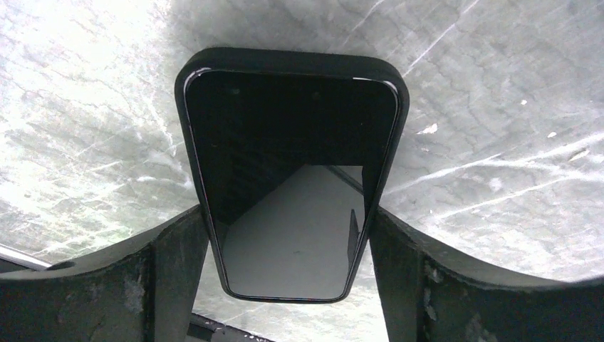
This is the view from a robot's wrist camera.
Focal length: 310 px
the point at (317, 175) depth (mm) = 118
the phone seen at (291, 142) observed depth (mm) = 108
which farther the point at (567, 48) vs the point at (466, 172) = point at (466, 172)
the point at (293, 182) depth (from camera) (mm) = 120
nearer item, the point at (300, 181) vs the point at (130, 328) = point at (130, 328)
Euclidean the point at (317, 175)–the phone seen at (291, 142) (mm) = 18
est. distance the point at (402, 271) to the point at (567, 48) (mm) = 89
the point at (402, 271) range from camera (mm) = 94
